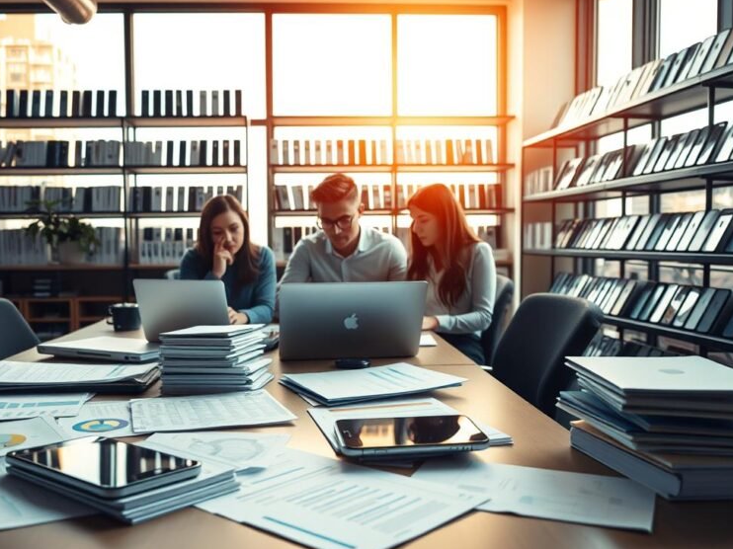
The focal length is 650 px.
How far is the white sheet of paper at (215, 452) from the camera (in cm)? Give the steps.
Edge pixels: (142, 443), (286, 447)
Physical size: about 21.1 cm
Apparent size = sqrt((286 - 142)^2 + (447 - 443)^2) = 144 px
Distance from the camera = focal length * physical size / apparent size = 650 * 21.1 / 144 = 95.2 cm
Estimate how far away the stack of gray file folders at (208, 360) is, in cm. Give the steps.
Edge pixels: (159, 364), (272, 359)
Physical size: about 22.8 cm
Apparent size = sqrt((272 - 159)^2 + (364 - 359)^2) = 113 px
Distance from the camera = focal length * physical size / apparent size = 650 * 22.8 / 113 = 131.2 cm
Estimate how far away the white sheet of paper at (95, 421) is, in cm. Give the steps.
Edge pixels: (56, 420), (131, 419)
Physical size: about 12.4 cm
Apparent size = sqrt((131 - 56)^2 + (420 - 419)^2) = 75 px
Distance from the camera = focal length * physical size / apparent size = 650 * 12.4 / 75 = 107.5 cm
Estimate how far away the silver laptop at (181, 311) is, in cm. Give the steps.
Edge pixels: (138, 309), (228, 309)
Physical size: about 23.8 cm
Apparent size = 228 - 138 = 90 px
Distance from the camera = focal length * physical size / apparent size = 650 * 23.8 / 90 = 171.9 cm
